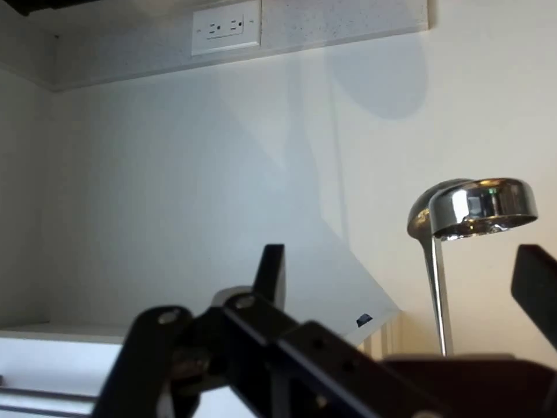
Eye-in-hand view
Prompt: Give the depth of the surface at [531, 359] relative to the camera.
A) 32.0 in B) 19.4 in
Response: B

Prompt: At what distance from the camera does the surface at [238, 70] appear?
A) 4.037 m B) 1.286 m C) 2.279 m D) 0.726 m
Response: D

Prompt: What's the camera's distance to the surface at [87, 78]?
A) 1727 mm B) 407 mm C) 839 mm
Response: C

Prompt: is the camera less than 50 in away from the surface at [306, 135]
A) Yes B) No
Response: A

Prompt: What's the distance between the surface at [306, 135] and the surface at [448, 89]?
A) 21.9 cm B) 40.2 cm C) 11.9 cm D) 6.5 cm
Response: A

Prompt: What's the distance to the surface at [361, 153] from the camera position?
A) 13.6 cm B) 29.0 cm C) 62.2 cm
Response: C

